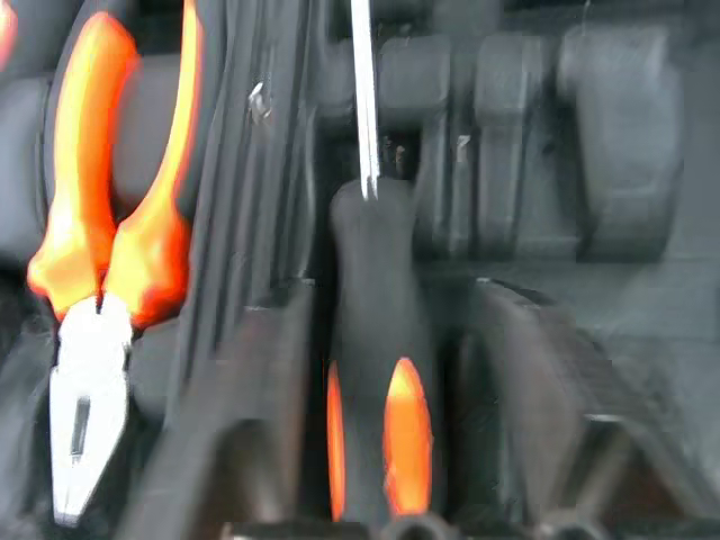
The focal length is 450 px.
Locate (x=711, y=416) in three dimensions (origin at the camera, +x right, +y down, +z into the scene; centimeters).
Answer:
(7.1, 2.9, 8.8)

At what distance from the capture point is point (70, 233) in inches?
4.29

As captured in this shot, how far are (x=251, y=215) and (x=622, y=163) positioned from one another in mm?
79

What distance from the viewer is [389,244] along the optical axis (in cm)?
9.5

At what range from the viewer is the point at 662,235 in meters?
0.09

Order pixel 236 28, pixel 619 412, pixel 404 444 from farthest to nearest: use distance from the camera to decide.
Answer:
pixel 236 28
pixel 404 444
pixel 619 412

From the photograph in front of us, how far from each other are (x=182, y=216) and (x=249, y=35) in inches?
1.91

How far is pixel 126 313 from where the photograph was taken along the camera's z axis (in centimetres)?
10.4

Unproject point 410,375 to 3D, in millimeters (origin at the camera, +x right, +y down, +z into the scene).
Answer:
(10, 20, 88)

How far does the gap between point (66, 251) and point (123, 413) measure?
4.2 cm

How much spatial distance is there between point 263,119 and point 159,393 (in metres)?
0.07

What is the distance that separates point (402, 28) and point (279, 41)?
32 mm

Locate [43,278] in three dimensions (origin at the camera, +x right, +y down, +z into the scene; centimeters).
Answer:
(-7.8, 0.1, 10.8)

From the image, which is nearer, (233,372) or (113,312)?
(233,372)

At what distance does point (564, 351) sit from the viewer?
0.07 metres

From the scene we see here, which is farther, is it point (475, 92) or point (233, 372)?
point (475, 92)

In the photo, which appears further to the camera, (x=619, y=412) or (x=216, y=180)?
(x=216, y=180)

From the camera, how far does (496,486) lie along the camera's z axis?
89 mm

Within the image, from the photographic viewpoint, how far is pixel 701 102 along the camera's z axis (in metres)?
0.10

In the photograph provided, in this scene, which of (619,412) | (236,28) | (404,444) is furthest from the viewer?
(236,28)

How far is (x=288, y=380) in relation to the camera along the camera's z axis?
0.204 ft

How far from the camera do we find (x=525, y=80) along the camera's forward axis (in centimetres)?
9.7
